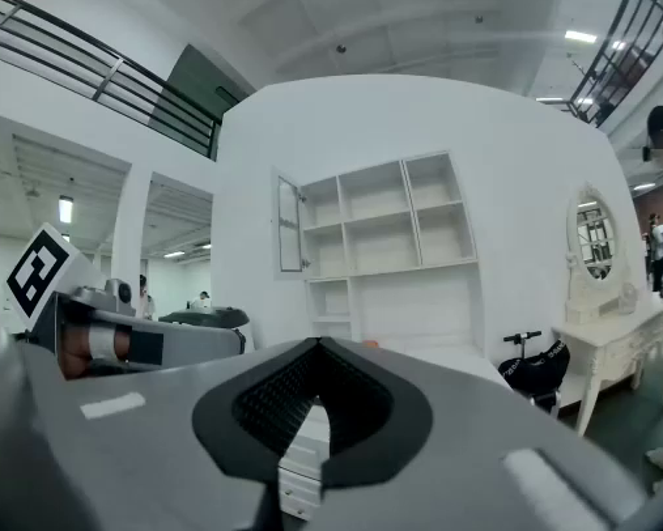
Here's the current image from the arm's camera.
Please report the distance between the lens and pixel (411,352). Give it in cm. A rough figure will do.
I'd say 110cm.
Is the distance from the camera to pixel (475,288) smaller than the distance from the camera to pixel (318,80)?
Yes
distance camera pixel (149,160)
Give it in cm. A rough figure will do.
130cm from the camera.
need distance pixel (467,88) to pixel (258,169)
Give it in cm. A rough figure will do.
Close to 198cm.
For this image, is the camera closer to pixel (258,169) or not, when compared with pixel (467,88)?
No
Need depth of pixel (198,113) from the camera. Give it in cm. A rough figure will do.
About 194cm.
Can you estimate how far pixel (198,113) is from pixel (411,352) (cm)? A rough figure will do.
Straight line: 357cm.
